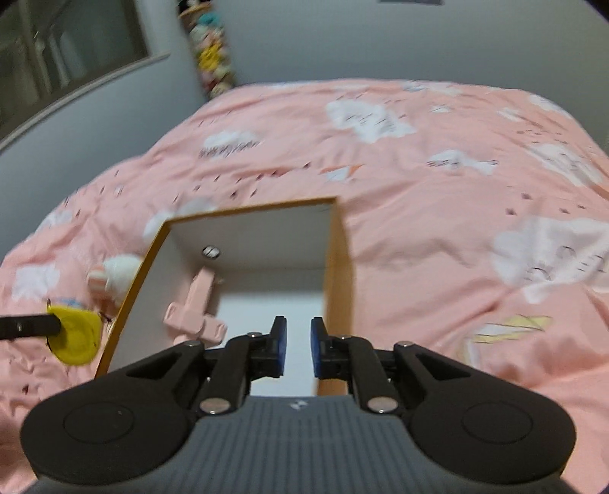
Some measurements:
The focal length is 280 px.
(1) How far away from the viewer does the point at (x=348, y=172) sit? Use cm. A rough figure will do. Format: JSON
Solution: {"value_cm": 50}
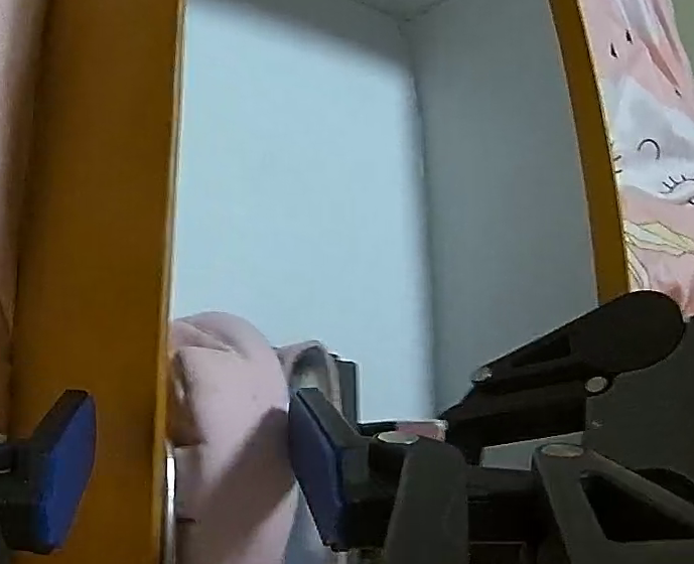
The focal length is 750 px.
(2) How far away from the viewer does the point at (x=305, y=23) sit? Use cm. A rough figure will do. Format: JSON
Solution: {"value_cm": 38}
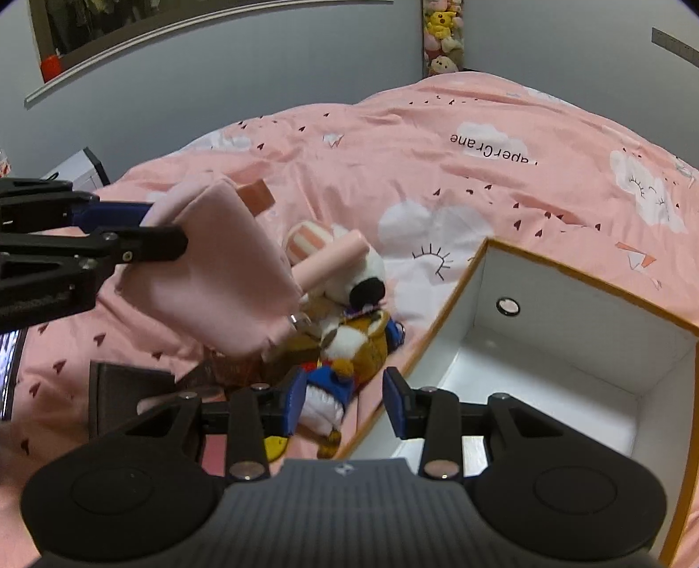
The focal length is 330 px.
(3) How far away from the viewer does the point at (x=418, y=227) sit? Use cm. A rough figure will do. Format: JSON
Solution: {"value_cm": 41}
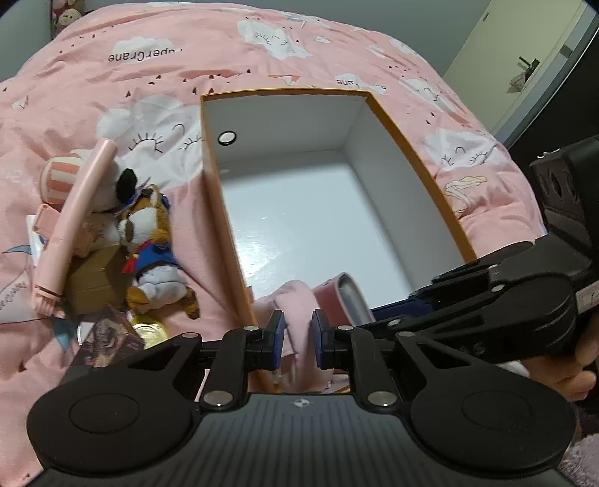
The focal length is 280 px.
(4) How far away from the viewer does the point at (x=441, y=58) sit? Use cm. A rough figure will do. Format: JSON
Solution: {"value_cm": 192}
